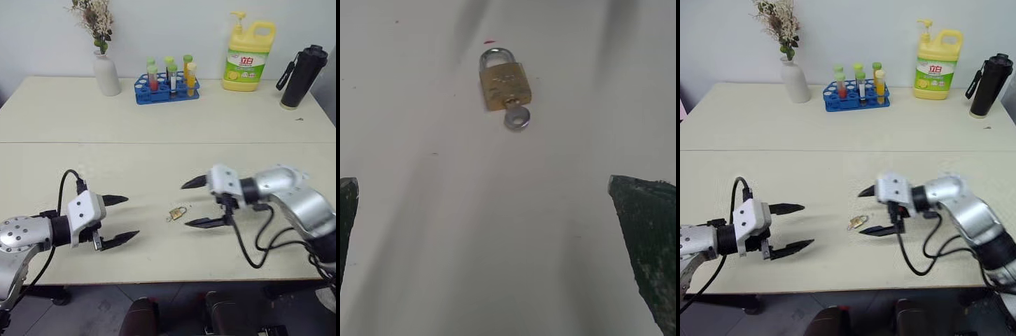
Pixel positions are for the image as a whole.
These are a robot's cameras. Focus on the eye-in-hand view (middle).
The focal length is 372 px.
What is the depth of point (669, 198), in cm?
7.7
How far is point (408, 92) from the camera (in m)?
0.207
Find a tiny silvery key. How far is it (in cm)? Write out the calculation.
Location: (517, 119)
Edges: (505, 112), (528, 123)
Apparent size = sqrt((528 - 505)**2 + (123 - 112)**2) = 25 px
Physical size ~ 1.3 cm
Depth = focal length * physical size / apparent size = 372 * 1.3 / 25 = 19.3 cm
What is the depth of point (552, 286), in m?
0.136
